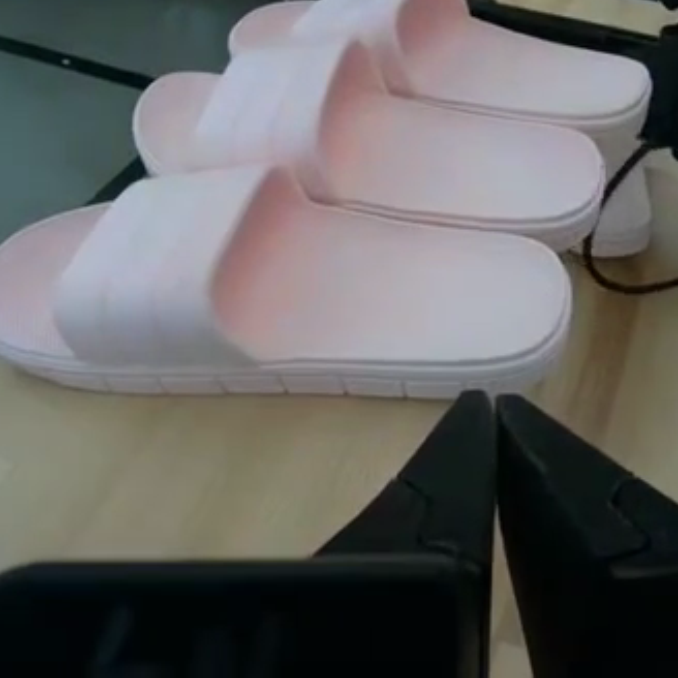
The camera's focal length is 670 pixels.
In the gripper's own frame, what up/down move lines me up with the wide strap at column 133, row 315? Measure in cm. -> down: 2.9
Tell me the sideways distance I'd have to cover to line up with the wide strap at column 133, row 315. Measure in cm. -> left: 12.0
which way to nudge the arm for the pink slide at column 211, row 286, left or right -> left
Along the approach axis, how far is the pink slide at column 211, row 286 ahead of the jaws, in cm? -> 13.7
